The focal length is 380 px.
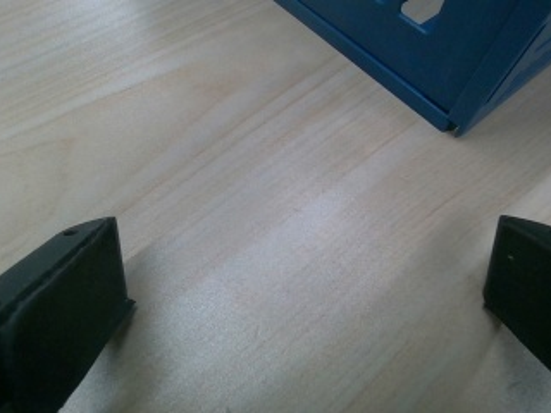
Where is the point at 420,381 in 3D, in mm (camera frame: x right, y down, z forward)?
(35, 42, 90)

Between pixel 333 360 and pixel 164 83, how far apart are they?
104 millimetres

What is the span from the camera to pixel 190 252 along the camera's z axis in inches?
4.05

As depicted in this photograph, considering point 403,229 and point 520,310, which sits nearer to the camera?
point 520,310

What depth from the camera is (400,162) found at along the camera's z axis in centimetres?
11.7

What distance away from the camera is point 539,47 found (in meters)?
0.10

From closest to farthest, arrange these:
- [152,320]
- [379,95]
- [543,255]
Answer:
[543,255] → [152,320] → [379,95]

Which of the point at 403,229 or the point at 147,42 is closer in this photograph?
the point at 403,229

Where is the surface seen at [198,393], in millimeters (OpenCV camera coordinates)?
(-18, 44, 87)

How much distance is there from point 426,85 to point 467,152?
25 mm

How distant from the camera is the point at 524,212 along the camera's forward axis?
0.361 ft

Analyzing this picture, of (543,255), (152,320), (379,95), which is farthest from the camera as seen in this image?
(379,95)

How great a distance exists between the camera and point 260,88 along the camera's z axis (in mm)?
130

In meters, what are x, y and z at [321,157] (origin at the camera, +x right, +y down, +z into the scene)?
(0.014, -0.015, 0.117)

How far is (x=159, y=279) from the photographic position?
99mm

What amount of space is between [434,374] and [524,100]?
0.10 metres

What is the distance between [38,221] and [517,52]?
13.3 centimetres

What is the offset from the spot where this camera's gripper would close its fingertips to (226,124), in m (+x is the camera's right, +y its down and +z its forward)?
(-0.023, -0.034, 0.009)

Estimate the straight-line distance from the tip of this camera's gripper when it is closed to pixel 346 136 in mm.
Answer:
35

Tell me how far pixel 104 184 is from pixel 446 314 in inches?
4.05

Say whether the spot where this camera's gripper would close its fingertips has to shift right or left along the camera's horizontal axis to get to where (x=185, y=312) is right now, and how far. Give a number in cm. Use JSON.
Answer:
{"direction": "left", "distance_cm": 3.0}

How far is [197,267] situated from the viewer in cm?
10.1

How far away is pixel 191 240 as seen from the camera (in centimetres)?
10.4

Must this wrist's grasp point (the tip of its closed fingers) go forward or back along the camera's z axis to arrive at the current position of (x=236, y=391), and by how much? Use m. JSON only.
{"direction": "back", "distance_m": 0.026}

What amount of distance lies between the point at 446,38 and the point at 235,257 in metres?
0.08

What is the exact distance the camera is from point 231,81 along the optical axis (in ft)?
0.43
